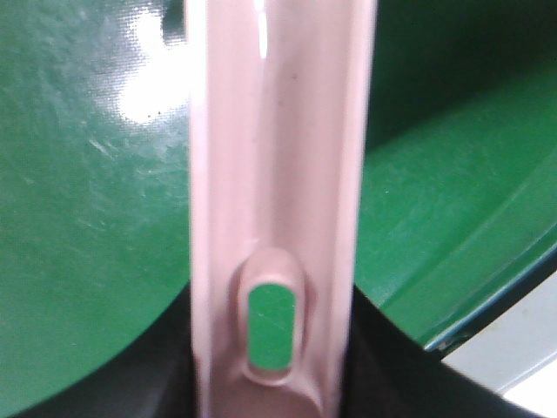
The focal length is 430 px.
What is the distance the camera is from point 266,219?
0.11 m

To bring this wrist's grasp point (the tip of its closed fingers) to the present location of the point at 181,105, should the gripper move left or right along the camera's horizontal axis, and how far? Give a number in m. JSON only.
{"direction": "left", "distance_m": 0.034}

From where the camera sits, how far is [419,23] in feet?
0.48

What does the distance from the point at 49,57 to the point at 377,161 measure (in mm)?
131

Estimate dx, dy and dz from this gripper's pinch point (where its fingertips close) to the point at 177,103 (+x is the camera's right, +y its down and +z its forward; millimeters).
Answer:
(-35, -64, 47)

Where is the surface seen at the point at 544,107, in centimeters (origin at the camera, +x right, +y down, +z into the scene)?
(10.2, -3.0, 16.0)

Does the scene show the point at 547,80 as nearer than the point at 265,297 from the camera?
Yes

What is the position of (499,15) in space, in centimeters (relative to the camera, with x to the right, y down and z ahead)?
(7.7, -5.8, 14.4)

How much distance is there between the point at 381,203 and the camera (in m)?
0.19

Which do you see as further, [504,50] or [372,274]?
[372,274]

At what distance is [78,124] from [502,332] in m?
0.21

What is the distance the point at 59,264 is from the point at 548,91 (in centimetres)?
22.6

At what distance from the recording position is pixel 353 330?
0.09m

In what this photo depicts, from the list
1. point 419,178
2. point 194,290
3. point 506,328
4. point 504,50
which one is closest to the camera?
point 194,290

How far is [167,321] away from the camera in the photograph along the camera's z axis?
88mm

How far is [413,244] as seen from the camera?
198mm

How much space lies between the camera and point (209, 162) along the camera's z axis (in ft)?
0.32

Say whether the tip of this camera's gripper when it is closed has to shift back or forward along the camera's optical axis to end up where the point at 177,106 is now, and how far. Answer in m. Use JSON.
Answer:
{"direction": "forward", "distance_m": 0.047}

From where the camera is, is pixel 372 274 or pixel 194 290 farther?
pixel 372 274

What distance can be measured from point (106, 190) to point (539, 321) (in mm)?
198

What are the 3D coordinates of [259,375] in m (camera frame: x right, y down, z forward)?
(-0.002, 0.043, 0.099)

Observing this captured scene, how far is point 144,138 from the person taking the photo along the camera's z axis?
175 mm

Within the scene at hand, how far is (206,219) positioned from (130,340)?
18.4cm

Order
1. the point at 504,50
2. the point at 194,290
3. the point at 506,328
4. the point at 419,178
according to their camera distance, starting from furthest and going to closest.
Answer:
the point at 506,328 → the point at 419,178 → the point at 504,50 → the point at 194,290

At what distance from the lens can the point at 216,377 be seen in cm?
6.8

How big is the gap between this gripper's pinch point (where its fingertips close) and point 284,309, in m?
0.10

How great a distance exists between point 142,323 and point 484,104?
0.650 ft
